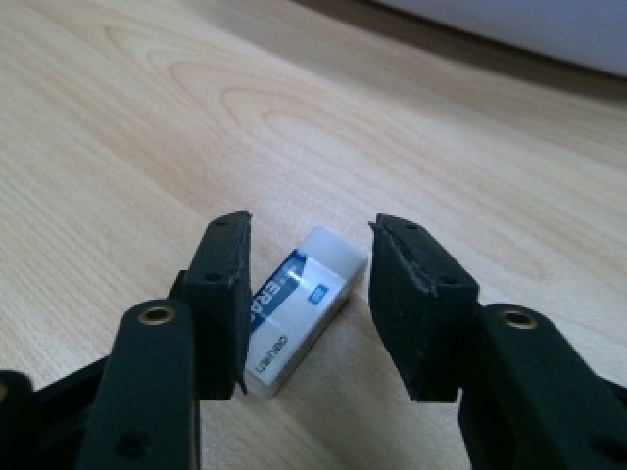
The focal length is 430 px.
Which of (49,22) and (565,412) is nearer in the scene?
(565,412)

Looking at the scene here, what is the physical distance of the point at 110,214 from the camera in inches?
5.32

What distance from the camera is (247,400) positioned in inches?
4.13

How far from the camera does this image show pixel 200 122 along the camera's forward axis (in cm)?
15.6

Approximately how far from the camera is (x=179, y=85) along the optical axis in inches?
6.57

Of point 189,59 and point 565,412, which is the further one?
point 189,59

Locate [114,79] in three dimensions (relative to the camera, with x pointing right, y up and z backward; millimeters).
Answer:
(-83, 65, -170)

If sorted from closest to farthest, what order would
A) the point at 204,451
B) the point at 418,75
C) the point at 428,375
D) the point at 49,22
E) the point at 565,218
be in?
the point at 428,375 < the point at 204,451 < the point at 565,218 < the point at 418,75 < the point at 49,22

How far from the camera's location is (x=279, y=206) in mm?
135

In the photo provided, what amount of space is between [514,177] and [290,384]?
0.095m

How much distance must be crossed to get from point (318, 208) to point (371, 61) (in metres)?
0.073

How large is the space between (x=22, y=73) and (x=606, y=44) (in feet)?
0.715

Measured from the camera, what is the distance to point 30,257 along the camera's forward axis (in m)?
0.127

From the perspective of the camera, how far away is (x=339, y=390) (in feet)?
0.350

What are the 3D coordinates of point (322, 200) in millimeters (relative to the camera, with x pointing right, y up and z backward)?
(2, 11, -136)

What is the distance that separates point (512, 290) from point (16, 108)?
0.192m

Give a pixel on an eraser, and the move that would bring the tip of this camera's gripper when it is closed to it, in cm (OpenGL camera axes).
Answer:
(300, 304), offset (-0.3, -1.1, 0.6)

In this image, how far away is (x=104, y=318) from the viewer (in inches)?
4.60
